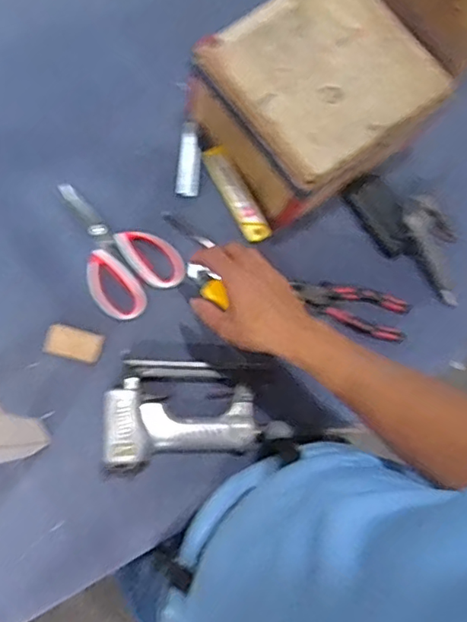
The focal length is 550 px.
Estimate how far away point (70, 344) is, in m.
0.65
